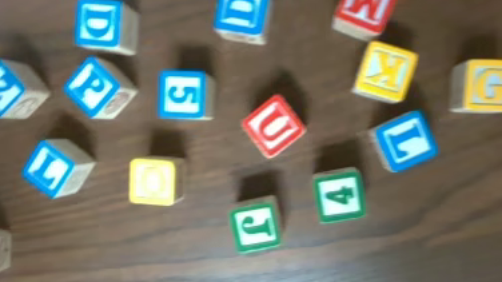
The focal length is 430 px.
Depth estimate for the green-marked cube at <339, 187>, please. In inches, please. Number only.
10.9

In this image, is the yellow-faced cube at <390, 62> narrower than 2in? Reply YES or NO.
YES.

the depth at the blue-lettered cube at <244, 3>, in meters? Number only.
0.271

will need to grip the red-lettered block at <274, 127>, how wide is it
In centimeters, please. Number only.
3.2

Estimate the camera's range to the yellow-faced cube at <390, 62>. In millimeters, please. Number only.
265

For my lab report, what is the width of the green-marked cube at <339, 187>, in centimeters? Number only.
3.1

